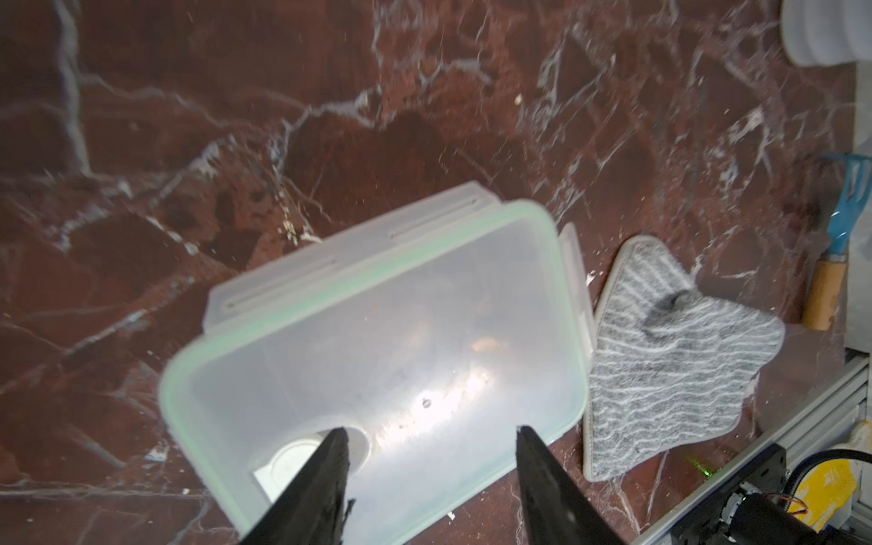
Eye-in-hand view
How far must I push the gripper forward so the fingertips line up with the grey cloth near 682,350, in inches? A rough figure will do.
7
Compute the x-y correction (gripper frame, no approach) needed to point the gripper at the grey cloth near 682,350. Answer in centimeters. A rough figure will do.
right 24, down 11
